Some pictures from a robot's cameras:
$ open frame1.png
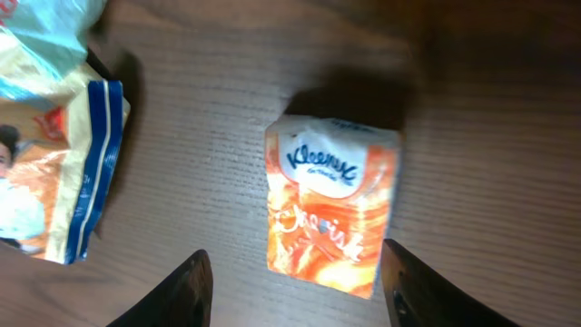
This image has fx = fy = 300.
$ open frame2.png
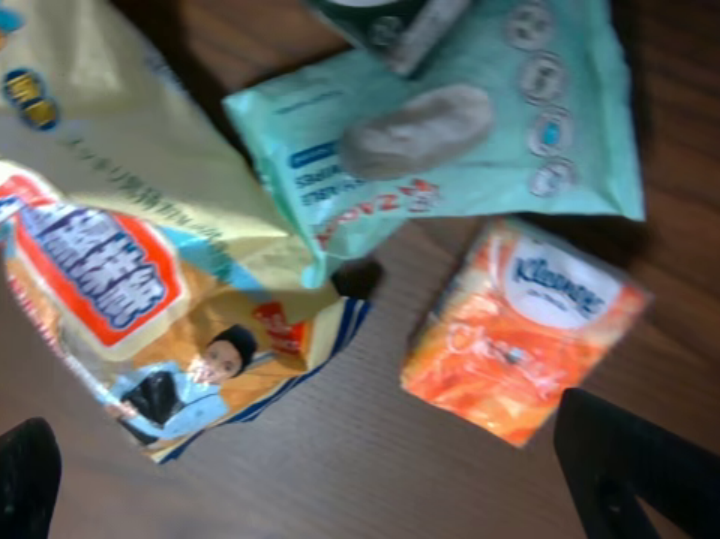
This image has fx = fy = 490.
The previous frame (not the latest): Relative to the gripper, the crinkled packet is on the left.
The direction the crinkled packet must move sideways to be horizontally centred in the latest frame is right.
